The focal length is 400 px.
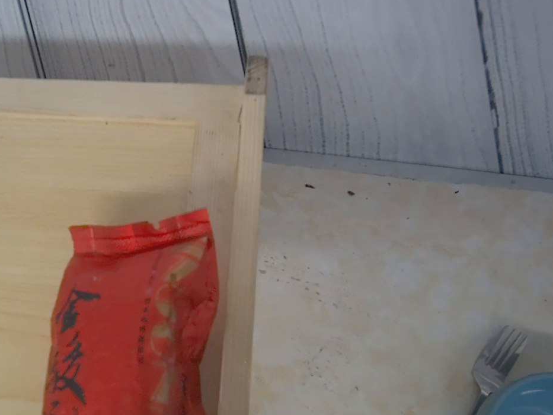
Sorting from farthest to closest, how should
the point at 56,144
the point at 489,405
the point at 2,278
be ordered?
the point at 489,405, the point at 56,144, the point at 2,278

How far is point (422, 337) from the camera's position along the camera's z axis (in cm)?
38.1

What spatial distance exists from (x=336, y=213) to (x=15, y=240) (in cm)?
32.2

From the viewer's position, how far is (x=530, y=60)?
0.383 m

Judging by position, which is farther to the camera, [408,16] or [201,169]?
[408,16]

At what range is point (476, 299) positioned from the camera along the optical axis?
40.6 cm

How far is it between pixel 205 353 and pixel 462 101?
35.5cm

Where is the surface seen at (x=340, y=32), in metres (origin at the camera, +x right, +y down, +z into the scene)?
(0.042, -0.124, 0.361)

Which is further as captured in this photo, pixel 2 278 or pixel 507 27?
pixel 507 27

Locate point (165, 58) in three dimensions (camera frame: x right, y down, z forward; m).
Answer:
(-0.104, -0.125, 0.374)

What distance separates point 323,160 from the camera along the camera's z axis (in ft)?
1.506

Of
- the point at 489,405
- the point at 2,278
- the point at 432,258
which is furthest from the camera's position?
the point at 432,258

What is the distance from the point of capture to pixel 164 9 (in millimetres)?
341

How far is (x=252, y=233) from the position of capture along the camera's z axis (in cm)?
14.2

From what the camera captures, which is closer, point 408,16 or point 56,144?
point 56,144

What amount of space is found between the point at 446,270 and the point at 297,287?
0.134 metres

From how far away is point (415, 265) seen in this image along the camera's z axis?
41.2 cm

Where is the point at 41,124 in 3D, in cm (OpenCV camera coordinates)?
(-11.0, -3.8, 17.4)

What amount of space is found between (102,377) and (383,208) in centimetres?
37.1

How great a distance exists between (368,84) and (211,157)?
25.3 cm

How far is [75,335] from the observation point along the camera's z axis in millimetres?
101

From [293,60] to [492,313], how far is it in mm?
267

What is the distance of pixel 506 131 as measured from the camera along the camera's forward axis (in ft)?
1.440
